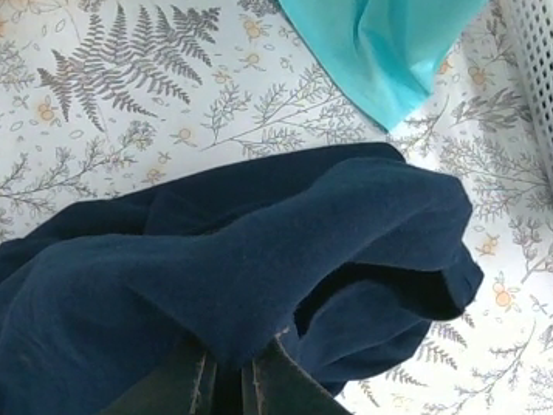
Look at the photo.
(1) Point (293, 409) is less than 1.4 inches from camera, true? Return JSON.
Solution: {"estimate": false}
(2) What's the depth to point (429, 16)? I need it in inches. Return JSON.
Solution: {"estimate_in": 17.4}
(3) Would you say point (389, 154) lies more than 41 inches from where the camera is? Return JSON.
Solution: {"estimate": false}
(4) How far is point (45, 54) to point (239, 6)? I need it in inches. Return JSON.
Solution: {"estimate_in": 6.5}
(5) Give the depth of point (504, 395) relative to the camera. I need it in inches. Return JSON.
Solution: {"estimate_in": 19.0}
